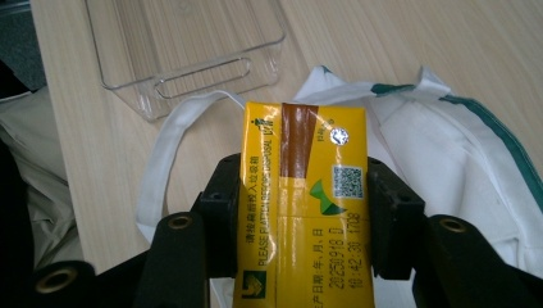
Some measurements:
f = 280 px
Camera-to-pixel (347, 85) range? Approx. 26.9cm
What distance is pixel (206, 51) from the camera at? Approx. 31.7cm
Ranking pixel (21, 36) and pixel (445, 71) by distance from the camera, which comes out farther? Pixel (21, 36)
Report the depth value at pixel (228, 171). Approx. 7.9cm
